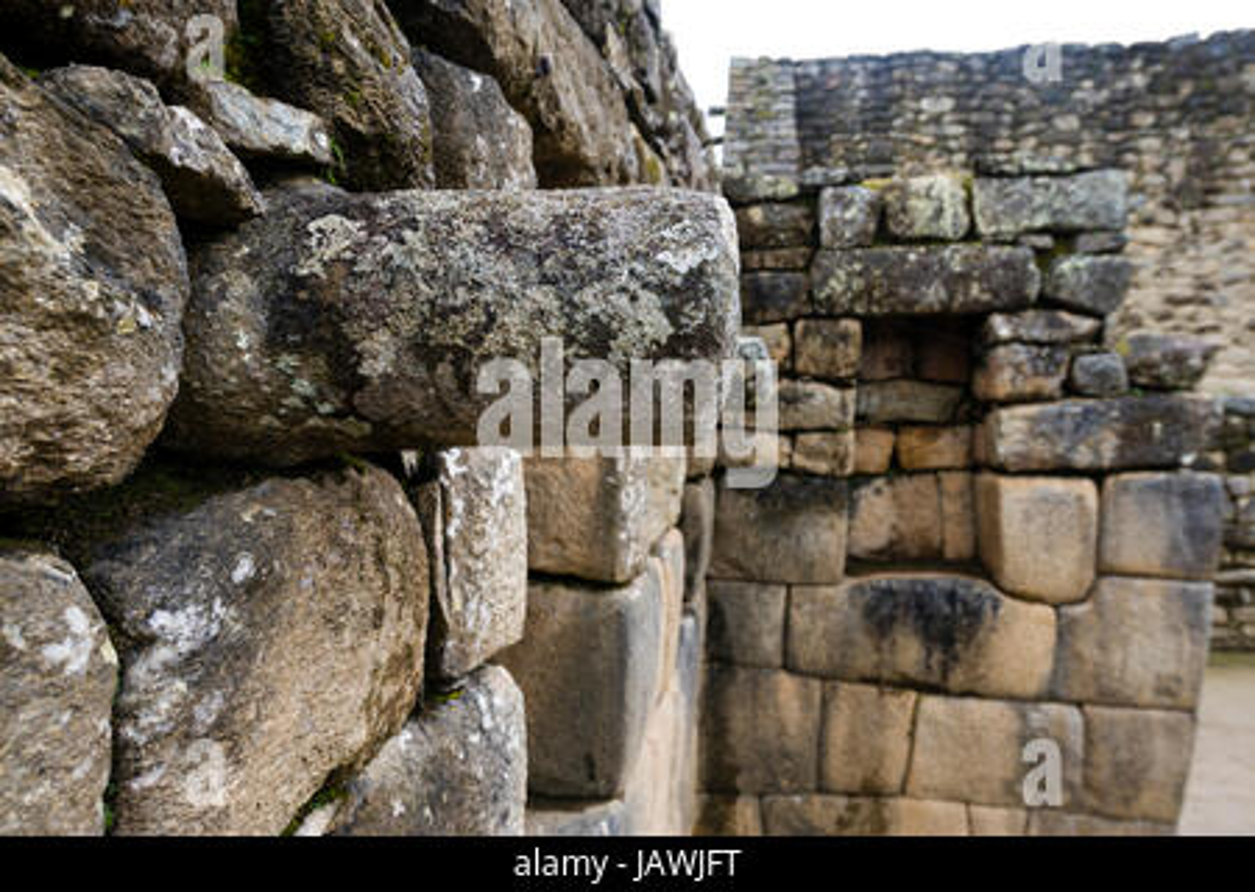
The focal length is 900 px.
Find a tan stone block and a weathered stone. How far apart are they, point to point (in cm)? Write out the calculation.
Tan stone block: pixel (921, 634), depth ≈ 248.4 cm
Weathered stone: pixel (433, 313), depth ≈ 78.1 cm
Offset in the image plane ≈ 117.2 cm
Depth offset = 248.4 - 78.1 = 170.3 cm
Distance = √(offset in the image plane² + depth offset²) = √(117.2² + 170.3²) = 206.7 cm
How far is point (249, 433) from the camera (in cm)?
81.3
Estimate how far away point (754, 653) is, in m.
2.56
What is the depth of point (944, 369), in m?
2.62
